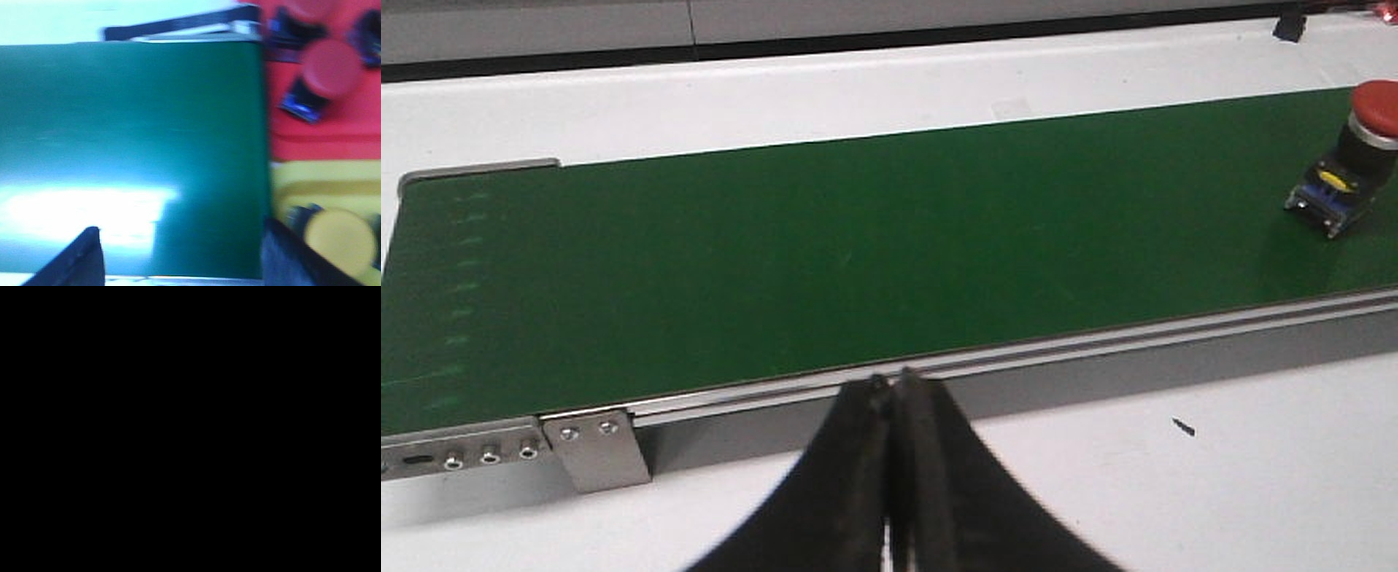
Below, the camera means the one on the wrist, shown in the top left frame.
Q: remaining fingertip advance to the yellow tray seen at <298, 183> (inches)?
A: About 5.8 in
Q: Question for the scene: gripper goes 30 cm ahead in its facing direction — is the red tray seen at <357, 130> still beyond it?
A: No
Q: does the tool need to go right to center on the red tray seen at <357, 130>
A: Yes
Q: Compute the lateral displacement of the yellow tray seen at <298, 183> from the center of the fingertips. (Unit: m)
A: Right 0.085 m
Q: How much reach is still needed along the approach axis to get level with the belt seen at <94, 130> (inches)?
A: About 4.9 in
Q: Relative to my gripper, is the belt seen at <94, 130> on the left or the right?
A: Left
